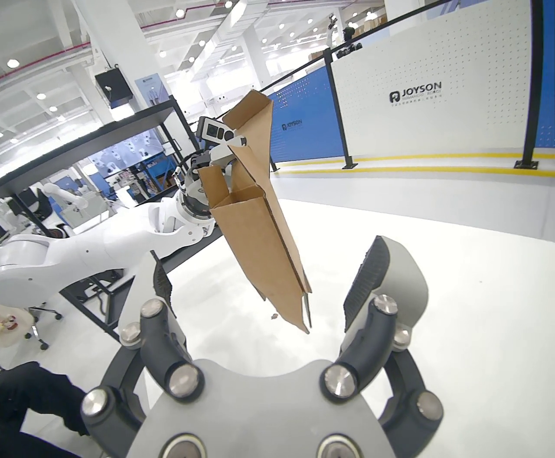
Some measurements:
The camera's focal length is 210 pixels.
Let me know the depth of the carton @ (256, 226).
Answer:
roughly 0.180 meters
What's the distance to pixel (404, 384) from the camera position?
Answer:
roughly 0.070 meters
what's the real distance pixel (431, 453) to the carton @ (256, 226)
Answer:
roughly 0.263 meters
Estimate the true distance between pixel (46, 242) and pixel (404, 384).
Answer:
roughly 0.540 meters
